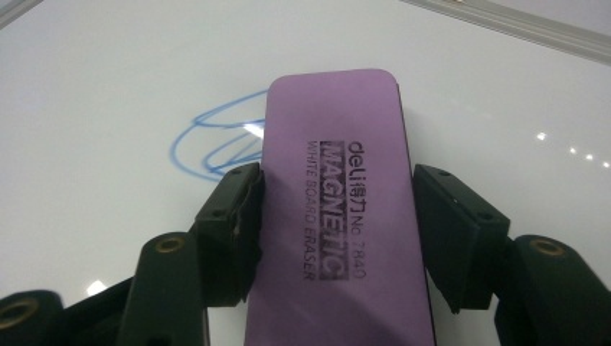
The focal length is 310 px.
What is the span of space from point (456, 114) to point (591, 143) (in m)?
0.055

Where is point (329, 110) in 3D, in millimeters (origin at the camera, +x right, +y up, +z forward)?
(8, 20, 100)

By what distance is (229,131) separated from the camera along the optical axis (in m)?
0.152

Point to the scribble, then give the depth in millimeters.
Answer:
(209, 144), 150 millimeters

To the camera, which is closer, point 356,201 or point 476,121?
point 356,201

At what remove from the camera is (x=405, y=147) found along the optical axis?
0.092m

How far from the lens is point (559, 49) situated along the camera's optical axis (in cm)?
15.4

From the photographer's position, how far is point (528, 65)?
0.152 m

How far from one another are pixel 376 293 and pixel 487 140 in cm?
9.7

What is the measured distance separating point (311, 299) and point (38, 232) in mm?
136

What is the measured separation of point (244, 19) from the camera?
0.188 metres

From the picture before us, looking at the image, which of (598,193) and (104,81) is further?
(104,81)

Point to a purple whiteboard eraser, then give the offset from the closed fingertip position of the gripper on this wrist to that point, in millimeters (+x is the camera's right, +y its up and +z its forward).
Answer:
(335,209), offset (-1, -4, -26)

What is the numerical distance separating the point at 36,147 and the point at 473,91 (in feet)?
0.724

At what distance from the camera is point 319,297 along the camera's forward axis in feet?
0.256

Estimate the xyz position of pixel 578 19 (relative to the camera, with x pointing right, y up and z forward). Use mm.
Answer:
(149, 84, 170)

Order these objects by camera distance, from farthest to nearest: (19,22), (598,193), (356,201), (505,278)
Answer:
(19,22) → (598,193) → (356,201) → (505,278)

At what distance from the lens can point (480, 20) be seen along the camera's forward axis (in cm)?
16.7

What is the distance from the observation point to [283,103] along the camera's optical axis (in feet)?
0.339
